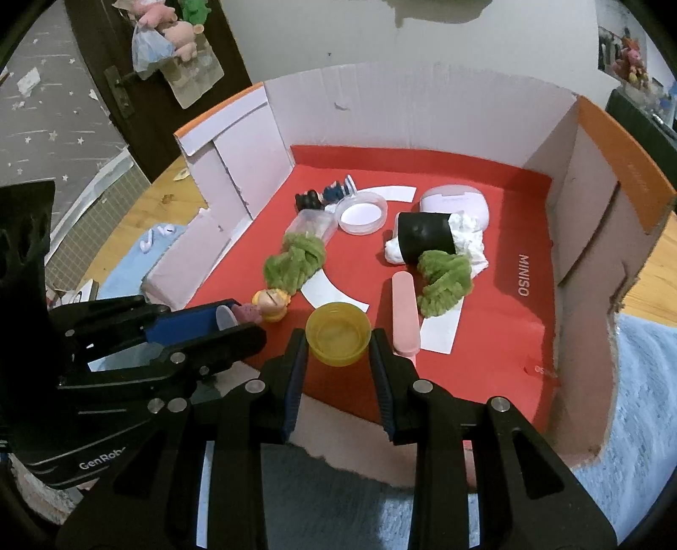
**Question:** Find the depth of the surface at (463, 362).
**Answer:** 12.1cm

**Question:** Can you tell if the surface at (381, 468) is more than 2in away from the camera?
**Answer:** yep

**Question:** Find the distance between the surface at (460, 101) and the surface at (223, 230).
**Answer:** 22.7cm

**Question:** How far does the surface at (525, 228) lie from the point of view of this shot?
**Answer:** 16.2cm

